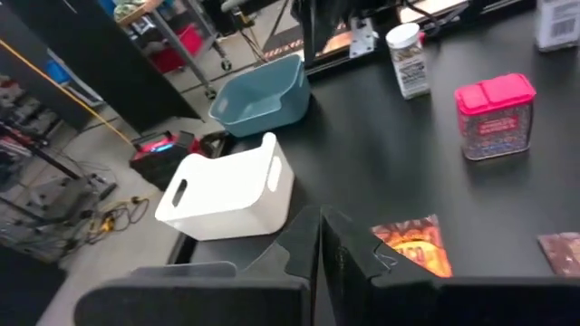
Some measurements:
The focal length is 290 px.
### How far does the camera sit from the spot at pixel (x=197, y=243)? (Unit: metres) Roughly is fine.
0.49 metres.

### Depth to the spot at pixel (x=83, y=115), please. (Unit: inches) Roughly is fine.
163 inches.

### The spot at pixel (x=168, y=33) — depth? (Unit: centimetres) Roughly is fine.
259 centimetres.

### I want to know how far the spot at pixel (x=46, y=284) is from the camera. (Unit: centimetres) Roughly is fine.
205 centimetres.

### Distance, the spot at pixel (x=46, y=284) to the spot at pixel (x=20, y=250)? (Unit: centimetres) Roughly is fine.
30 centimetres.

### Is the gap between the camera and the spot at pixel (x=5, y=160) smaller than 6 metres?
Yep.

